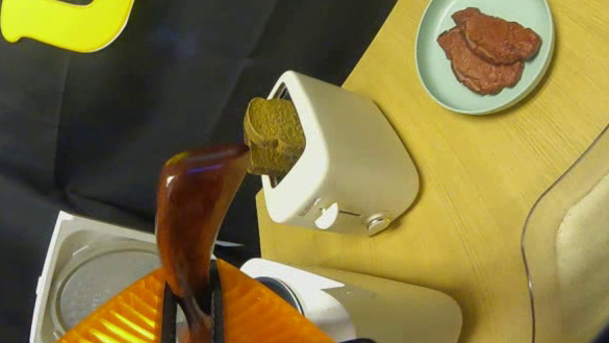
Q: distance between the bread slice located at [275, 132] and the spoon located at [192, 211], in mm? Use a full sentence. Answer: The direct distance between the bread slice located at [275, 132] and the spoon located at [192, 211] works out to 303 mm.
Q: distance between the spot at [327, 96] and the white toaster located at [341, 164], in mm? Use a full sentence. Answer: The direct distance between the spot at [327, 96] and the white toaster located at [341, 164] works out to 135 mm.
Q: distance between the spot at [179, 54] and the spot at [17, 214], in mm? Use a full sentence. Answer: The direct distance between the spot at [179, 54] and the spot at [17, 214] works out to 739 mm.
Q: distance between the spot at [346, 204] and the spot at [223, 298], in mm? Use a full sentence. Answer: The direct distance between the spot at [346, 204] and the spot at [223, 298] works out to 272 mm.
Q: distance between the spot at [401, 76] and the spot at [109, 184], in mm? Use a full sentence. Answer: The direct distance between the spot at [401, 76] and the spot at [109, 184] works out to 767 mm.
